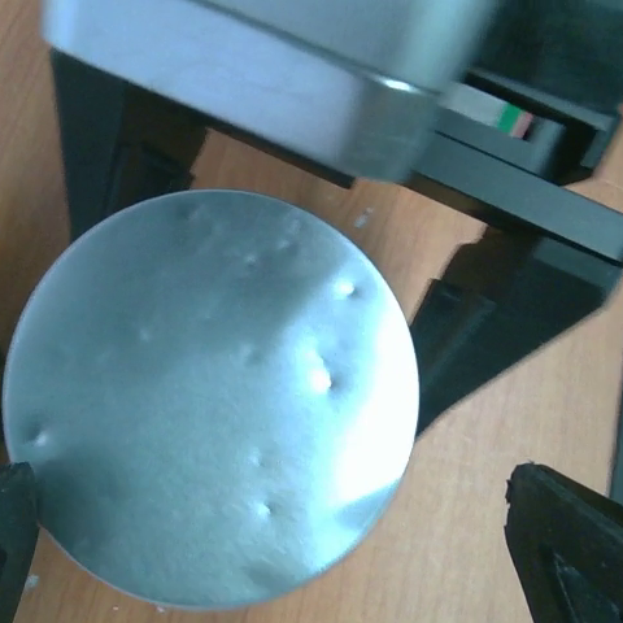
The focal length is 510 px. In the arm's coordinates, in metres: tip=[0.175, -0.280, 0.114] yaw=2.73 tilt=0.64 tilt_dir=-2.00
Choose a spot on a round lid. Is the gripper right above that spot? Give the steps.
Round lid: pixel (210, 390)
Where the gripper would land: (272, 496)
Offset right in the image ≈ -0.012 m
Offset up in the image ≈ 0.020 m
Image right, in the arm's axes = (cos(yaw), sin(yaw)) = (cos(2.73), sin(2.73)) = (-0.916, 0.400)
Image up, in the arm's axes = (-sin(yaw), cos(yaw)) = (-0.400, -0.916)
Move = offset right × image right + offset up × image up = -0.012 × (-0.916, 0.400) + 0.020 × (-0.400, -0.916) = (0.003, -0.023) m
Target = tip + move = (0.175, -0.280) + (0.003, -0.023) = (0.178, -0.303) m
Length of the move = √(0.003² + (-0.023)²) = 0.023 m
Lined up (within 0.02 m)? 0.023 ≥ 0.02, so no
